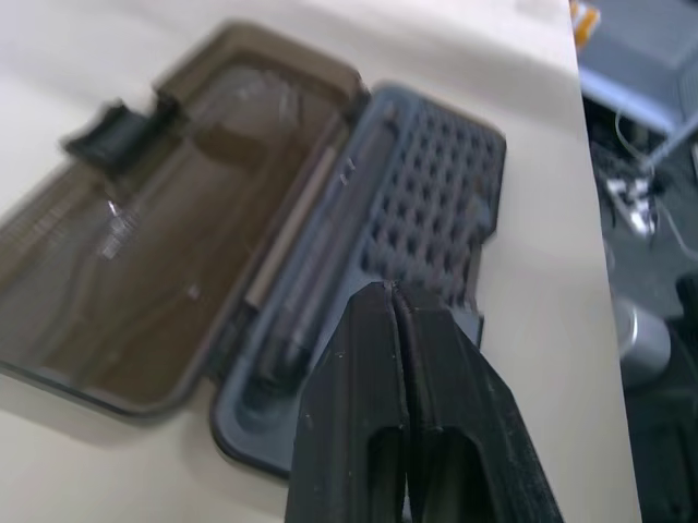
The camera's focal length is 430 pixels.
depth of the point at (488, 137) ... 0.239 m
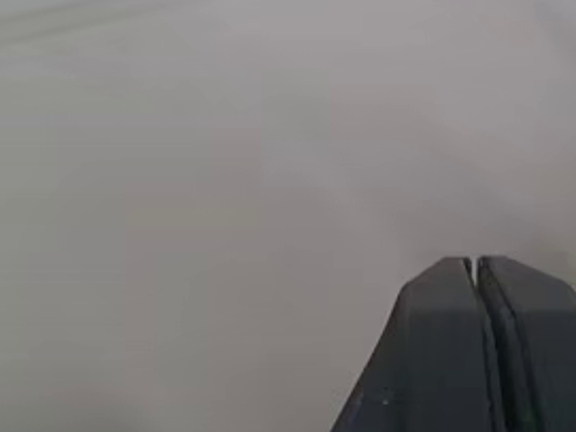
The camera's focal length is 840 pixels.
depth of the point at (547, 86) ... 0.236 m
